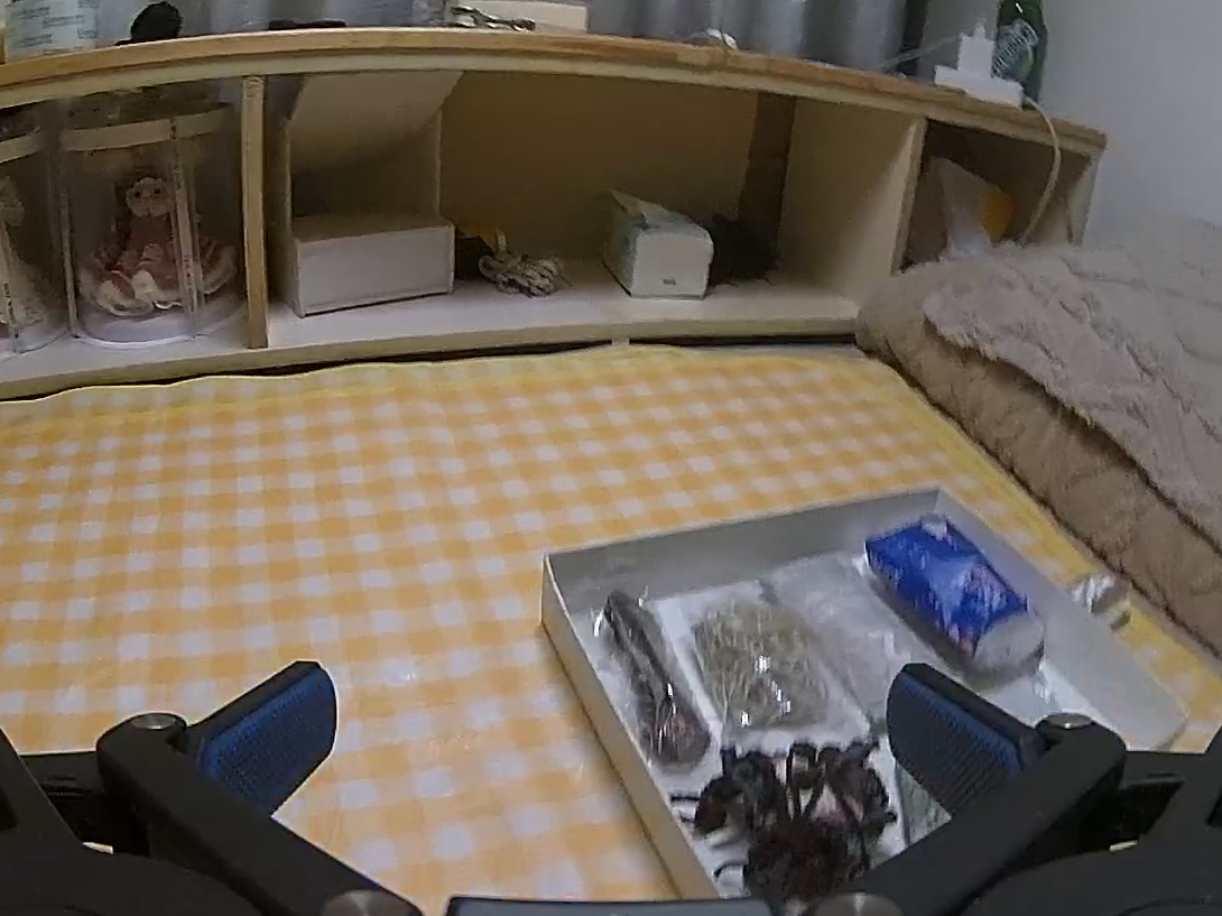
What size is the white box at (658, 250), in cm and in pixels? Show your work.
Actual size ≈ 10.1 cm
Endpoints: (653, 296), (663, 208)
Size in the image = √((663 - 653)² + (296 - 208)²) = 89 px
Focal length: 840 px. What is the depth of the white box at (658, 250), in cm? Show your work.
Distance = focal length · actual size / size in the image = 840 · 10.1 / 89 = 95.3 cm
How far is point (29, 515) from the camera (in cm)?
49.4
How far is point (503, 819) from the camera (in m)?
0.385
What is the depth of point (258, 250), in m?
0.662
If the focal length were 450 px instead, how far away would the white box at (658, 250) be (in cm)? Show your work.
Distance = focal length · actual size / size in the image = 450 · 10.1 / 89 = 51.1 cm
